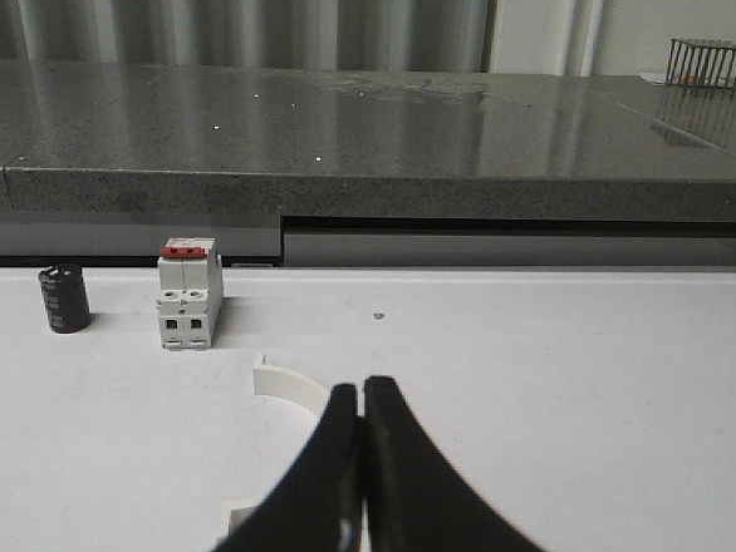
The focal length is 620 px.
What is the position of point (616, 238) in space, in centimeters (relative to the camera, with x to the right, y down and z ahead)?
(23.9, -3.6, 60.2)

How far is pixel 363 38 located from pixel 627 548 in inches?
36.77

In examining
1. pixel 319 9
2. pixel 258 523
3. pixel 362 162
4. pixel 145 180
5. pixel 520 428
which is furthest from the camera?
pixel 319 9

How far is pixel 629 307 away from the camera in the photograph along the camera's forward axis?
21.36 inches

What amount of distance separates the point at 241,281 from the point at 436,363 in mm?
203

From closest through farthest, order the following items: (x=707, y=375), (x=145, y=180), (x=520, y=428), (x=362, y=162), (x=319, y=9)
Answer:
(x=520, y=428)
(x=707, y=375)
(x=145, y=180)
(x=362, y=162)
(x=319, y=9)

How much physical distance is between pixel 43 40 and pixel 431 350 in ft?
2.99

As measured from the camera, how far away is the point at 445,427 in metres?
0.40

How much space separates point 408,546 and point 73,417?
1.254 feet

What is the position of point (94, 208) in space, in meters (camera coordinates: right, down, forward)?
(-0.239, -0.059, 0.539)

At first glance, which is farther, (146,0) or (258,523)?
(146,0)

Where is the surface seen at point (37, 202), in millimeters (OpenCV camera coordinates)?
(-286, -64, 532)

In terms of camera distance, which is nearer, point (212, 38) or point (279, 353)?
point (279, 353)

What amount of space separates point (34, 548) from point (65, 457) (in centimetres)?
6.3

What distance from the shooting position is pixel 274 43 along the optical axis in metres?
1.04

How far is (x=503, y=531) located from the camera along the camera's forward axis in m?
0.07

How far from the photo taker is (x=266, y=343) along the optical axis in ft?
1.56

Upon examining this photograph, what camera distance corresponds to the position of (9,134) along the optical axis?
610 millimetres

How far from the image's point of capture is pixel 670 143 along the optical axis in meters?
0.67

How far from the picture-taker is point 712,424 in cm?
41.0

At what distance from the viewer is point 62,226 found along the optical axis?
22.13 inches

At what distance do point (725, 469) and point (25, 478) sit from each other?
0.40 meters

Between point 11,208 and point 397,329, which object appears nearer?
point 397,329
